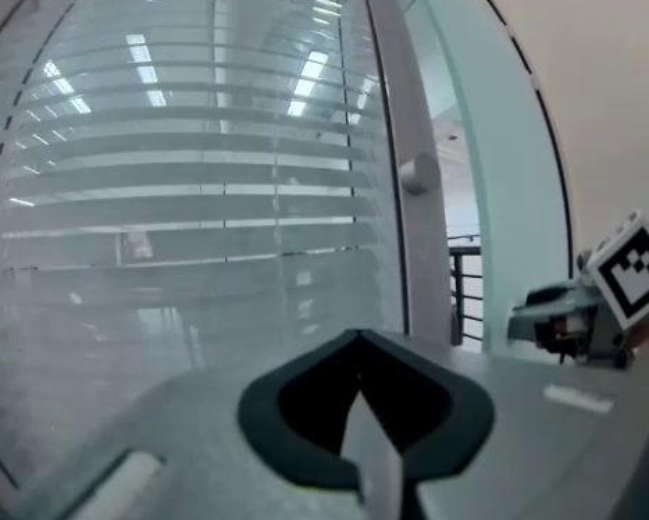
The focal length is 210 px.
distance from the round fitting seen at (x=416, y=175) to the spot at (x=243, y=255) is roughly 13.0 cm
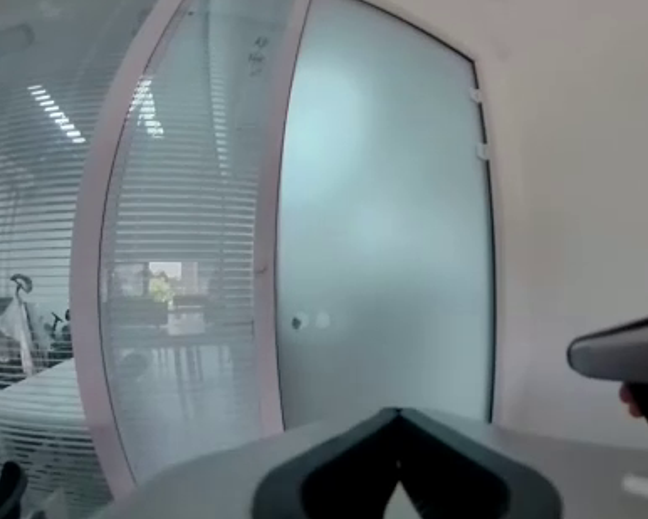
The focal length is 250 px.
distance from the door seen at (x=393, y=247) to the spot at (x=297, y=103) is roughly 51.7 cm
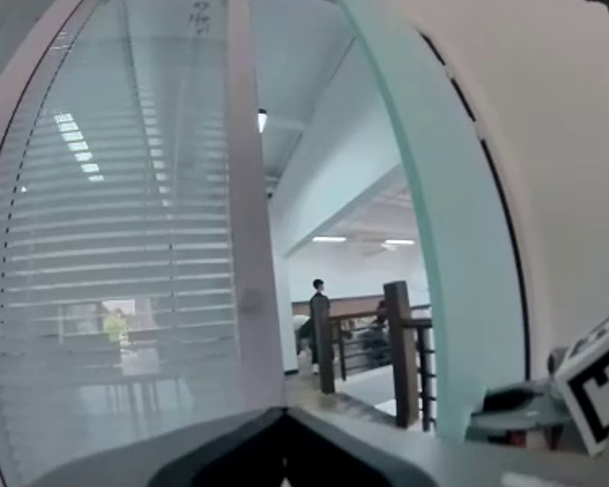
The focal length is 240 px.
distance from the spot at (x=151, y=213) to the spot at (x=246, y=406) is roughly 28.5 cm
